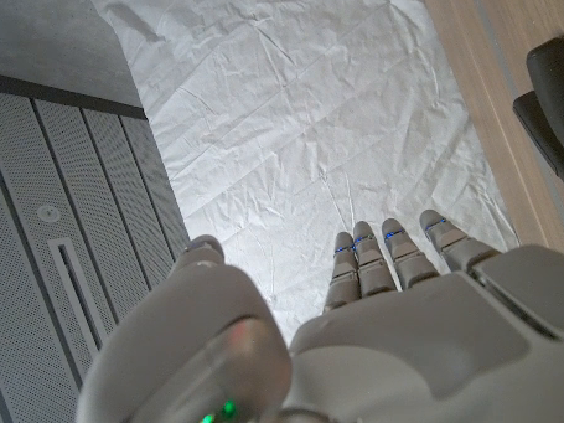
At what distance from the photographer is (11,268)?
3.780 ft

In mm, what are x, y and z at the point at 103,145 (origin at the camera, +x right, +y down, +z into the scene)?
(-950, -323, 1647)

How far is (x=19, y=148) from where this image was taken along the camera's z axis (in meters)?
1.32

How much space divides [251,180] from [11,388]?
3.462 feet

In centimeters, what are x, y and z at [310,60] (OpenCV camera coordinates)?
(7.5, -34.0, 68.7)

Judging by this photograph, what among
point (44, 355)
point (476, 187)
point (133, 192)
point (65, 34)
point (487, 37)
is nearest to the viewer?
point (487, 37)

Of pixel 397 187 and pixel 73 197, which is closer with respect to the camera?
pixel 397 187

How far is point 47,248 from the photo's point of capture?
4.158ft

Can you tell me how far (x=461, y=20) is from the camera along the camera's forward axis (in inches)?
15.07

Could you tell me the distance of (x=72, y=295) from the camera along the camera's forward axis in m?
1.27

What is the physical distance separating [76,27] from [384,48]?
1339mm

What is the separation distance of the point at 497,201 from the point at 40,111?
6.074 feet

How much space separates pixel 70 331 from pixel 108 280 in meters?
0.24

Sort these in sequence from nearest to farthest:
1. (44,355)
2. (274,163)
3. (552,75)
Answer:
(552,75)
(274,163)
(44,355)

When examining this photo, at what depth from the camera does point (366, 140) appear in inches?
25.06

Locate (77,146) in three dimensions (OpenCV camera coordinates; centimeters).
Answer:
(-99.9, -29.0, 152.6)

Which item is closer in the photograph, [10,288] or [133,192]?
[10,288]

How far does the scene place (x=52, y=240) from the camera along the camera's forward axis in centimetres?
129.1

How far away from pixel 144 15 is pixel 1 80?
2.882ft

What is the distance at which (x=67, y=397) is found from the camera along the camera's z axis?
1.13 m

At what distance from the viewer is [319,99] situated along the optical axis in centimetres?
68.4

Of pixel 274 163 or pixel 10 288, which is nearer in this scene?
pixel 274 163

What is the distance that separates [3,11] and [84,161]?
570mm
